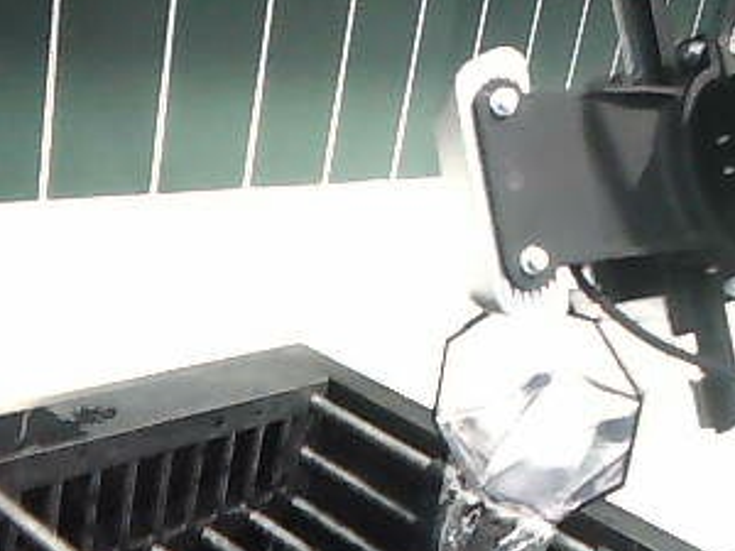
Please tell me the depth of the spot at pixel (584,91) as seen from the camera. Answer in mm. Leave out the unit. 318
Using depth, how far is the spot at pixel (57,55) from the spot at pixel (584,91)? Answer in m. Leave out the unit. 0.388
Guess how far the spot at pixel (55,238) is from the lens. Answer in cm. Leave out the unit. 64.5
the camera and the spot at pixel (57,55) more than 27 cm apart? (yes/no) Yes
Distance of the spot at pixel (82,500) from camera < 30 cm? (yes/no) No
